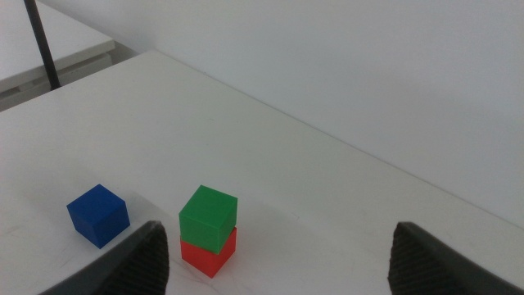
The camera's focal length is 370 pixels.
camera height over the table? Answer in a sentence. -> The camera is 44.3cm above the table.
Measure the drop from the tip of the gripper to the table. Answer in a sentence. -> The fingertips are 34.0cm off the table.
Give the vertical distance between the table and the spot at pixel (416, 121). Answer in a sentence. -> Relative to the table, the height of the spot at pixel (416, 121) is 9.5cm.
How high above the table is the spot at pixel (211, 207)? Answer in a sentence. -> Measured up from the table, the spot at pixel (211, 207) is at 9.7cm.
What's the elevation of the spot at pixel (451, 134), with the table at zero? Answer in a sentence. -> The spot at pixel (451, 134) is 9.8cm above the table.
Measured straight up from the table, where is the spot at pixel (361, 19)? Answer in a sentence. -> The spot at pixel (361, 19) is 21.9cm above the table.
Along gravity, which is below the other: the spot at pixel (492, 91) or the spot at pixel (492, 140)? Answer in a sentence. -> Of the spot at pixel (492, 91) and the spot at pixel (492, 140), the spot at pixel (492, 140) is lower.
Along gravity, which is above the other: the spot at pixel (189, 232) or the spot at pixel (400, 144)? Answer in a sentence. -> The one that's higher is the spot at pixel (189, 232).
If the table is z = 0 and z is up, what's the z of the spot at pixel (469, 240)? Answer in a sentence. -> Measured up from the table, the spot at pixel (469, 240) is at 0.0cm.
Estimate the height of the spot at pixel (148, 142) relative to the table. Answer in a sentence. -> The spot at pixel (148, 142) is 0.0cm above the table.
